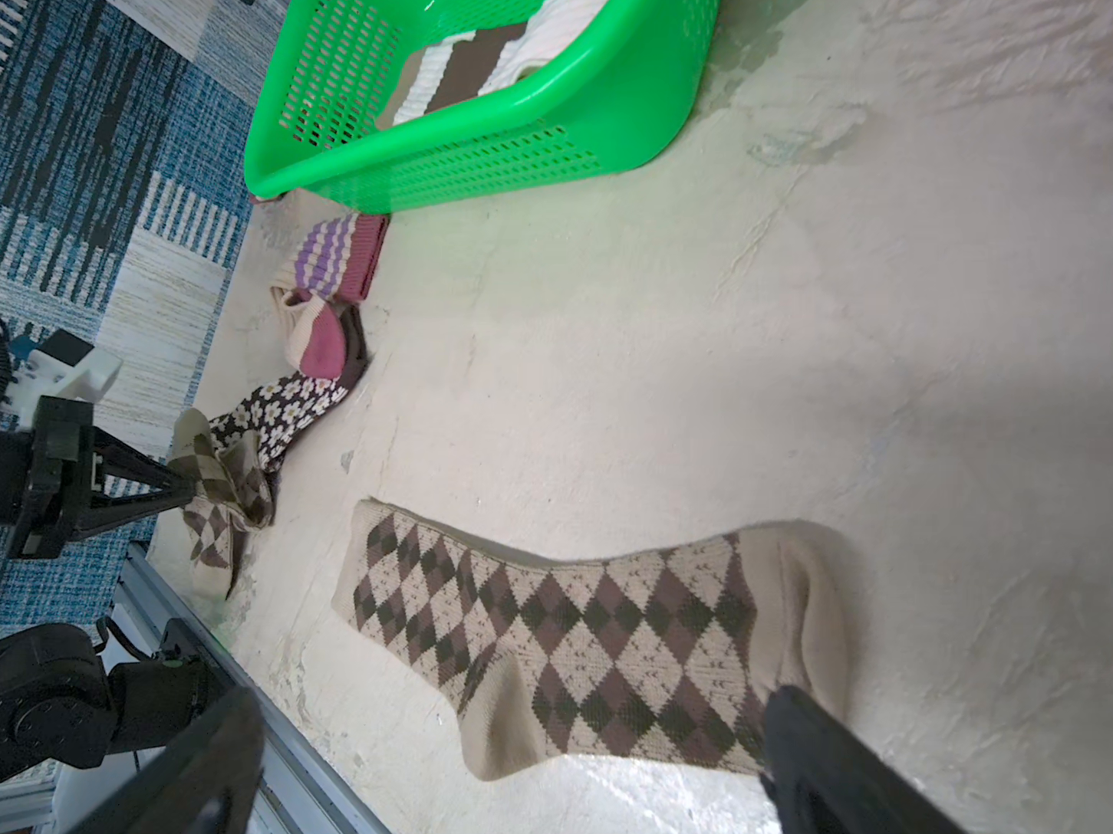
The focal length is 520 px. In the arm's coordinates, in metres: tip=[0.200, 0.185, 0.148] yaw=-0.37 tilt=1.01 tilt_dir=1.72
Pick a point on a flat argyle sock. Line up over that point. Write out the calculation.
Flat argyle sock: pixel (581, 628)
Spot straight below the gripper: (742, 685)
Offset right in the picture: about -0.071 m
Offset up in the picture: about 0.020 m
Picture right, in the arm's axes = (cos(yaw), sin(yaw)) = (cos(-0.37), sin(-0.37)) = (0.932, -0.362)
Picture up, in the arm's axes = (-sin(yaw), cos(yaw)) = (0.362, 0.932)
Move = offset right * picture right + offset up * picture up = -0.071 * (0.932, -0.362) + 0.020 * (0.362, 0.932) = (-0.059, 0.044) m
New position = tip + move = (0.200, 0.185) + (-0.059, 0.044) = (0.141, 0.229) m
Distance to move = sqrt((-0.059)^2 + 0.044^2) = 0.074 m
Already lined up (within 0.02 m)? 0.074 >= 0.02, so no
